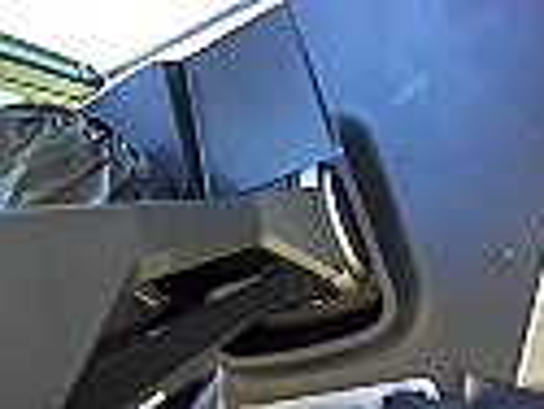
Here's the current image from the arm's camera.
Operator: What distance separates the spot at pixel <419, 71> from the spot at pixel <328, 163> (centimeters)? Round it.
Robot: They're about 14cm apart.
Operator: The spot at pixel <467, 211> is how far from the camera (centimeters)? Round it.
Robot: Its depth is about 36cm.
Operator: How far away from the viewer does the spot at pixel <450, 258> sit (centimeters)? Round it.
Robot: Maybe 36cm.
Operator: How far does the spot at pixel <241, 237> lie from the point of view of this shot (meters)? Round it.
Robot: 0.24m or so.
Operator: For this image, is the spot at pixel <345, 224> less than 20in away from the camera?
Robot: Yes
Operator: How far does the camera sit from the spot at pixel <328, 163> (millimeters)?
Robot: Its depth is about 379mm.
